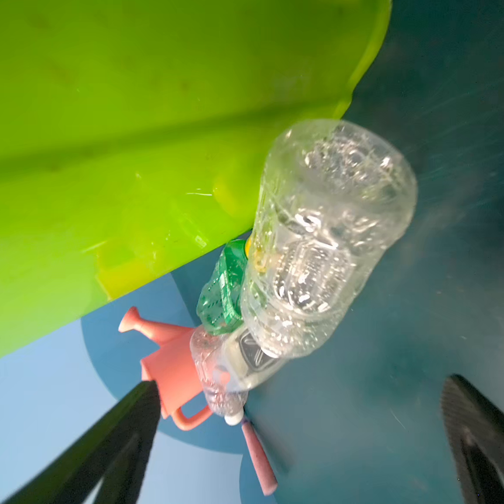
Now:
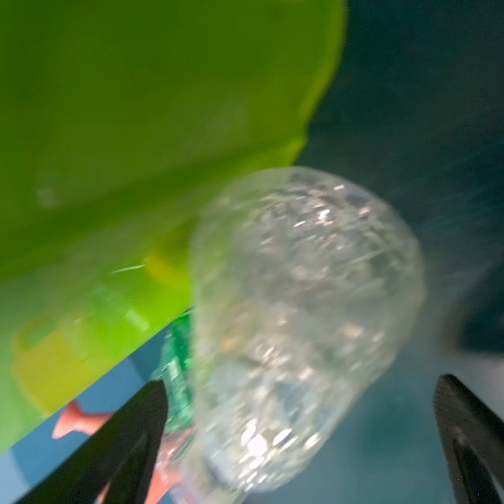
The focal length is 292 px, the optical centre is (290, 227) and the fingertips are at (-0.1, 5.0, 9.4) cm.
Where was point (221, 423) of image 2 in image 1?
[266, 282]
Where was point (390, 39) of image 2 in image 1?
[419, 33]
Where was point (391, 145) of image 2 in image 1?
[411, 111]
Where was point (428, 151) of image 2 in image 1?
[436, 118]
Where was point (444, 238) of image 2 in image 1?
[439, 185]
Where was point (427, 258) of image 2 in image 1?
[421, 198]
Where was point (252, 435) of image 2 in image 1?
[286, 290]
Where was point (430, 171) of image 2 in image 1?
[436, 133]
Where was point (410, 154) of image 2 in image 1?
[424, 119]
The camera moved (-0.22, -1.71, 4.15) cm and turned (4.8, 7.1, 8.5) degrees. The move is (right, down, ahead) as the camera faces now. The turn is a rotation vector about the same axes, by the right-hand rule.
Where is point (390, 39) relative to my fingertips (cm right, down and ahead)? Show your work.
In image 1: (419, 33)
Lens distortion: small
With the camera's turn undone = (419, 33) rotated by (-4.8, -7.1, -8.5) degrees = (347, 60)
Shift in x = 347 − 390 = -43 px
Pixels from centre = 347 − 290 = 57 px
Depth = (focal length × move right − pixels from centre × move ahead) / shift = (292 × (-0.22) − 57 × 4.15) / (-43) = (-64.24 − 236.55) / (-43) = -300.79 / (-43) = 7.0 cm
Right of the camera ≈ 2.4 cm
Down from the camera ≈ -4.2 cm
From the fingertips = (right, down, depth) − fingertips = (2.4, -4.2, 7.0) − (-0.1, 5.0, 9.4) = (2.5, -9.2, -2.4) cm
Would closing now pinch that exact spot? no
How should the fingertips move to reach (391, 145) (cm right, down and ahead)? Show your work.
In image 1: (411, 111)
Lens distortion: small
With the camera's turn undone = (411, 111) rotated by (-4.8, -7.1, -8.5) degrees = (352, 129)
Shift in x = 352 − 391 = -39 px
Pixels from centre = 352 − 290 = 62 px
Depth = (focal length × move right − pixels from centre × move ahead) / shift = (292 × (-0.22) − 62 × 4.15) / (-39) = (-64.24 − 257.3) / (-39) = -321.54 / (-39) = 8.2 cm
Right of the camera = (x − centre x) × depth / focal length = (391 − 290) × 8.2 / 292 = 2.8 cm
Down from the camera = (y − centre y) × depth / focal length = (145 − 227) × 8.2 / 292 = -2.3 cm
From the fingertips = (right, down, depth) − fingertips = (2.8, -2.3, 8.2) − (-0.1, 5.0, 9.4) = (2.9, -7.3, -1.2) cm
Would closing now pinch that exact spot? no
